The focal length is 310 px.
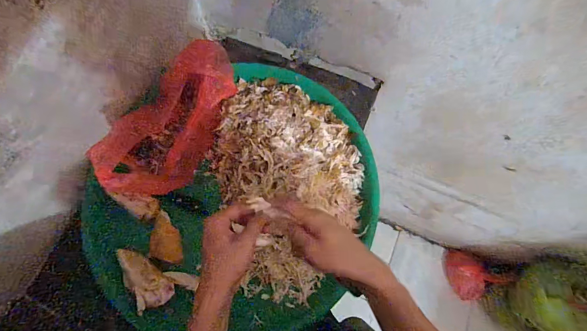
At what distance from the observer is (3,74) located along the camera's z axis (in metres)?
0.477

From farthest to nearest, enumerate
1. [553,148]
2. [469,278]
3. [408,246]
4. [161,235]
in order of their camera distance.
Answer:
1. [408,246]
2. [469,278]
3. [553,148]
4. [161,235]

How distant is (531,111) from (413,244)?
1057 mm

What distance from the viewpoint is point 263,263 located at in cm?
61.2

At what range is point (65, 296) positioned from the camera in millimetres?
582

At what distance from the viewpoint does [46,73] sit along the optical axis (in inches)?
21.24

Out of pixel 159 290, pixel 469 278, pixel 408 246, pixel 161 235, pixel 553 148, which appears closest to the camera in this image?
pixel 159 290

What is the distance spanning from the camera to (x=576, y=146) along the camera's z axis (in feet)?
2.489

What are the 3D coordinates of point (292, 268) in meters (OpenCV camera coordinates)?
(-0.002, 0.200, 0.606)

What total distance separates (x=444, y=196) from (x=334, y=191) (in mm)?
787

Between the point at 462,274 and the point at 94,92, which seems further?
the point at 462,274

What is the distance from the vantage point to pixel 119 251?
24.56 inches

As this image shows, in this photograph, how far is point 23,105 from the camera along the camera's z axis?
20.61 inches

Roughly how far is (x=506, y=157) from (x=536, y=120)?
15.3 cm

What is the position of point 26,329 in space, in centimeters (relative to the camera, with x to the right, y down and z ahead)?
(-46.1, 28.3, 54.0)

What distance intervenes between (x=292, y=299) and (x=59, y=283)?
1.456 ft

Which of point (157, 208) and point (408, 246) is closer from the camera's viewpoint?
point (157, 208)

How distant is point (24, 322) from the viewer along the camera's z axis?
54.6 centimetres

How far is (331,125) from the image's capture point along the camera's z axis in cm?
68.2

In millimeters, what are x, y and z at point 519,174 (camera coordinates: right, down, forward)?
(644, 26, 893)

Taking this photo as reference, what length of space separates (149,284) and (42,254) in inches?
8.57

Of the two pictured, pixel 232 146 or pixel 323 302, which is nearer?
pixel 323 302

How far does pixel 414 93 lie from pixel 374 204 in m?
0.312
